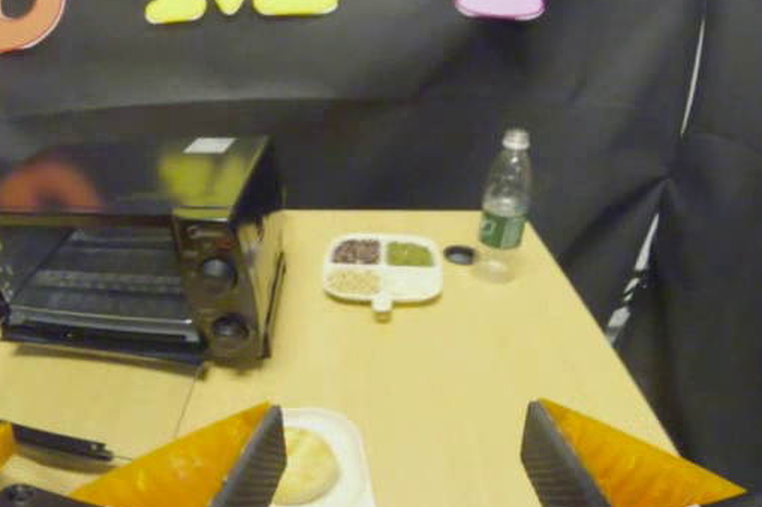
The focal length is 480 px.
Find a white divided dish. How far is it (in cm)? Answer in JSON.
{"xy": [366, 281], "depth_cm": 59.7}
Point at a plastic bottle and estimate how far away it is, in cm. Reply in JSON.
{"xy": [505, 192], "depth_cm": 56.4}
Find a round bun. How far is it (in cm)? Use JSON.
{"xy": [312, 473], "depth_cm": 36.1}
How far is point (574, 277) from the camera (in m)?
1.02
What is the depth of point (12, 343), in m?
0.46
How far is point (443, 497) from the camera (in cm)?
34.5
